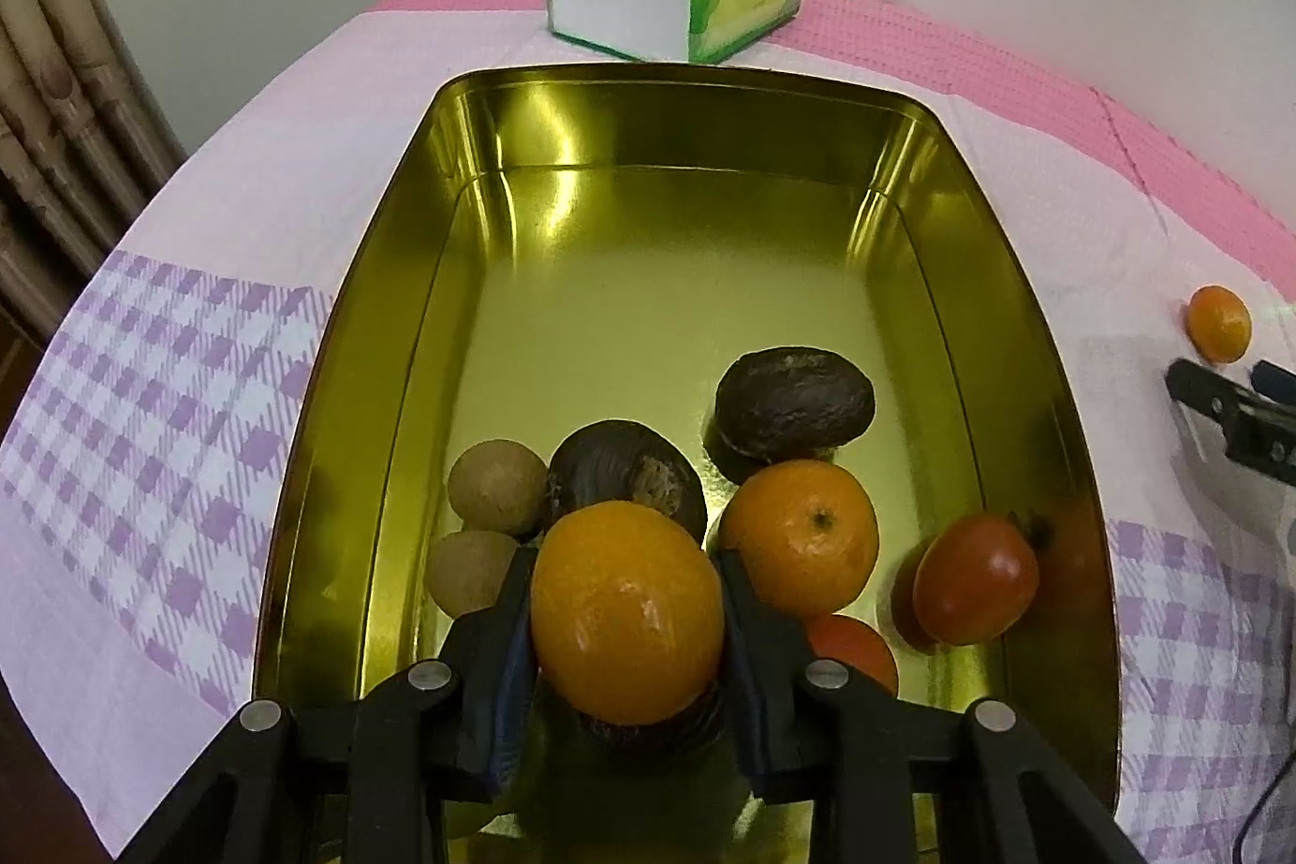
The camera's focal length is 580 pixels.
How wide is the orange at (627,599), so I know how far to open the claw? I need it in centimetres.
3 cm, roughly.
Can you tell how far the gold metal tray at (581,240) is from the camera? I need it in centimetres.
19 cm or so.
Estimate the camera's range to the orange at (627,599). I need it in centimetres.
Close to 9 cm.
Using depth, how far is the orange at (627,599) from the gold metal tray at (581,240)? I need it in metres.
approx 0.14 m
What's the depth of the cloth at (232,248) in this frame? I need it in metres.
Its depth is about 0.20 m.
